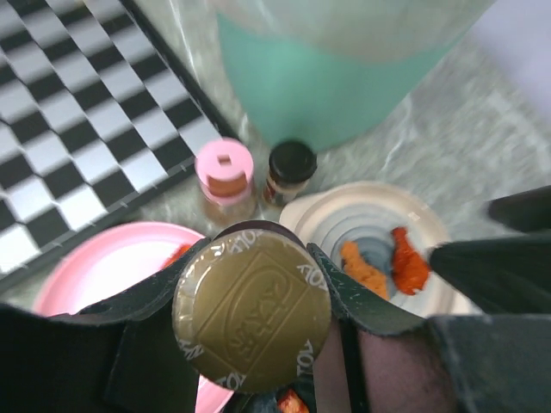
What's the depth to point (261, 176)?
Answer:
38.9 cm
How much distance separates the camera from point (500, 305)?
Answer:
16.1 cm
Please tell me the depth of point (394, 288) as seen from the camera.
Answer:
36.3 cm
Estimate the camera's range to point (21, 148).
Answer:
34.4 cm
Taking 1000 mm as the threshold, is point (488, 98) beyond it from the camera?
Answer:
no
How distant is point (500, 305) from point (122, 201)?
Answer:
32.5 cm
